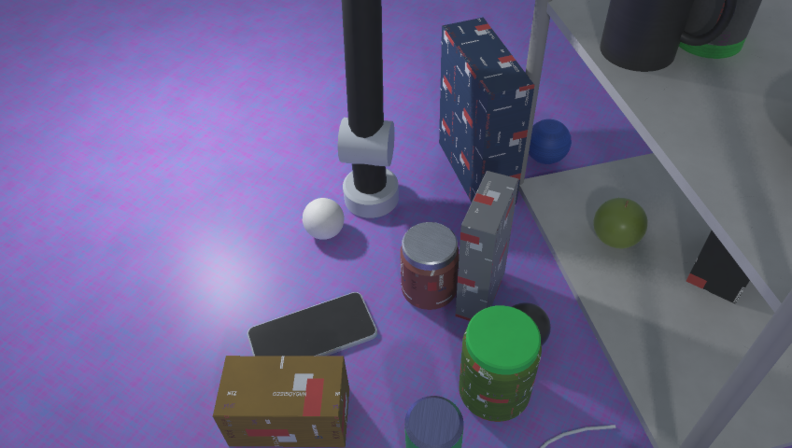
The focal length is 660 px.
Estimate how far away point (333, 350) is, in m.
0.79
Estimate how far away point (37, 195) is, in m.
0.98
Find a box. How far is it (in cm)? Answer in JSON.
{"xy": [283, 401], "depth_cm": 66.9}
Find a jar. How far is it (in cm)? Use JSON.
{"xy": [429, 265], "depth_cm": 75.8}
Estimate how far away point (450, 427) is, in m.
0.58
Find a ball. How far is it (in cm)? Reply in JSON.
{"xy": [323, 218], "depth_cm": 86.9}
